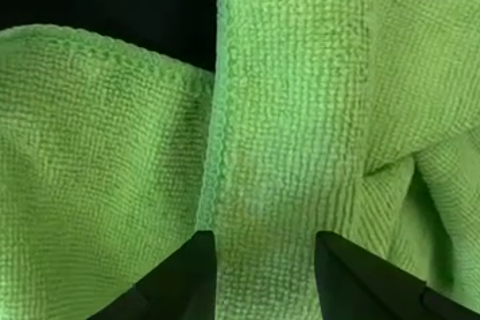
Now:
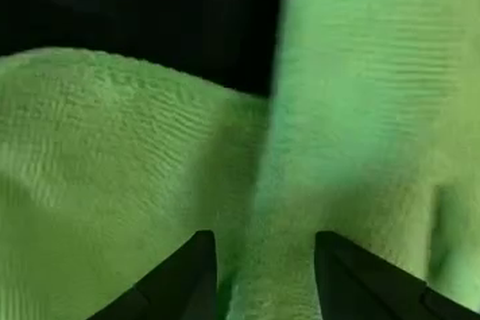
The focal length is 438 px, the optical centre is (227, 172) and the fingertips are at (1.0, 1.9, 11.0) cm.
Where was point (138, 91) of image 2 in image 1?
[116, 67]
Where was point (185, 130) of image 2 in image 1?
[160, 104]
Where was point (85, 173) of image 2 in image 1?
[78, 146]
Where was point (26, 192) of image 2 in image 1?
[29, 162]
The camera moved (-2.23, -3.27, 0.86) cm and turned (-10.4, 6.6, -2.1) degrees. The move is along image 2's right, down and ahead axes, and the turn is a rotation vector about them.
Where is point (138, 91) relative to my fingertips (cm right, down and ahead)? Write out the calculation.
Same point in image 1: (116, 67)
Lens distortion: small
With the camera's turn undone = (116, 67) rotated by (10.4, -6.6, 2.1) degrees = (57, -34)
Parallax in y = -34 − 91 = -125 px
Pixels from centre = -34 − 172 = -206 px
Depth = (focal length × move down − pixels from centre × move ahead) ÷ parallax = (438 × (-3.27) − (-206) × 0.86) ÷ (-125) = (-1432.26 − (-177.16)) ÷ (-125) = -1255.1 ÷ (-125) = 10.0 cm
Right of the camera = (x − centre x) × depth ÷ focal length = (138 − 227) × 10.0 ÷ 438 = -2.0 cm
Down from the camera = (y − centre y) × depth ÷ focal length = (91 − 172) × 10.0 ÷ 438 = -1.8 cm
From the fingertips = (right, down, depth) − fingertips = (-2.0, -1.8, 10.0) − (1.0, 1.9, 11.0) = (-3.0, -3.7, -1.0) cm
If I closed now, would that point be between the fingertips? no
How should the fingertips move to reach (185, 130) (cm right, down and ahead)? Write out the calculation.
Same point in image 1: (160, 104)
Lens distortion: small
With the camera's turn undone = (160, 104) rotated by (10.4, -6.6, 2.1) degrees = (107, 13)
Parallax in y = 13 − 130 = -117 px
Pixels from centre = 13 − 172 = -159 px
Depth = (focal length × move down − pixels from centre × move ahead) ÷ parallax = (438 × (-3.27) − (-159) × 0.86) ÷ (-117) = (-1432.26 − (-136.74)) ÷ (-117) = -1295.52 ÷ (-117) = 11.1 cm
Right of the camera = (x − centre x) × depth ÷ focal length = (185 − 227) × 11.1 ÷ 438 = -1.1 cm
Down from the camera = (y − centre y) × depth ÷ focal length = (130 − 172) × 11.1 ÷ 438 = -1.1 cm
From the fingertips = (right, down, depth) − fingertips = (-1.1, -1.1, 11.1) − (1.0, 1.9, 11.0) = (-2.1, -3.0, 0.1) cm
If I closed now, would that point be between the fingertips? no
